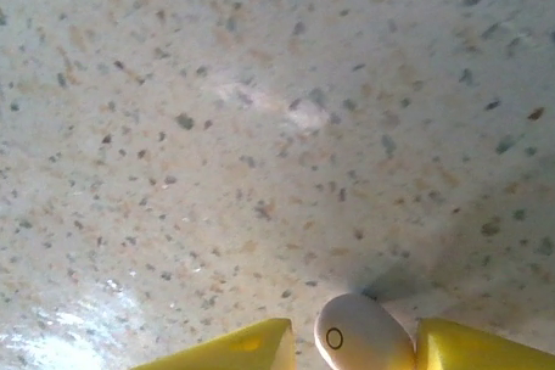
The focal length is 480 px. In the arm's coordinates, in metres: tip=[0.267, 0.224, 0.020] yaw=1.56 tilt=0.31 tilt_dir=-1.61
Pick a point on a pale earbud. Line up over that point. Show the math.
Pale earbud: at (363, 342)
Where the gripper would land: (354, 342)
Offset right in the picture ≈ 0.002 m
Offset up in the picture ≈ 0.002 m
Picture right, in the arm's axes = (cos(yaw), sin(yaw)) = (cos(1.56), sin(1.56)) = (0.011, 1.000)
Picture up, in the arm's axes = (-sin(yaw), cos(yaw)) = (-1.000, 0.011)
Move = offset right × picture right + offset up × picture up = 0.002 × (0.011, 1.000) + 0.002 × (-1.000, 0.011) = (-0.002, 0.002) m
New position = tip + move = (0.267, 0.224) + (-0.002, 0.002) = (0.265, 0.226) m
Distance to move = √((-0.002)² + 0.002²) = 0.003 m
Lined up already (within 0.02 m)? 0.003 < 0.02, so yes
